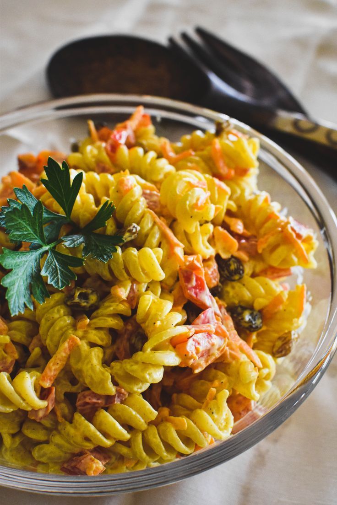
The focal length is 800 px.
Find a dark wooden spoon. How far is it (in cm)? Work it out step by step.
Position in the image: (124, 68)
Opposite edges: (48, 64), (208, 79)
Span in the image = sqrt((208 - 48)^2 + (79 - 64)^2) = 161 px
Physical span ≈ 9.3 cm
Distance = focal length * physical span / span in the image = 800 * 9.3 / 161 = 46.2 cm
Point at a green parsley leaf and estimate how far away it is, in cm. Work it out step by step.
Position in the image: (62, 185)
Opposite edges: (49, 157), (69, 219)
Span in the image = sqrt((69 - 49)^2 + (219 - 157)^2) = 65 px
Physical span ≈ 2.3 cm
Distance = focal length * physical span / span in the image = 800 * 2.3 / 65 = 28.3 cm
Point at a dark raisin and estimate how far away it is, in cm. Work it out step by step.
Position in the image: (84, 299)
Opposite edges: (66, 300), (99, 298)
Span in the image = sqrt((99 - 66)^2 + (300 - 298)^2) = 33 px
Physical span ≈ 1.2 cm
Distance = focal length * physical span / span in the image = 800 * 1.2 / 33 = 29.1 cm
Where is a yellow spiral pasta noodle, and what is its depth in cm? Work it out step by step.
Position in the image: (96, 430)
Opposite edges: (33, 455), (151, 407)
Span in the image = sqrt((151 - 33)^2 + (455 - 407)^2) = 127 px
Physical span ≈ 4.3 cm
Distance = focal length * physical span / span in the image = 800 * 4.3 / 127 = 27.1 cm
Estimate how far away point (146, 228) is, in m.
0.289
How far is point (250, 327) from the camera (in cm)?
30.0
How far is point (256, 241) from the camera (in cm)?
31.4
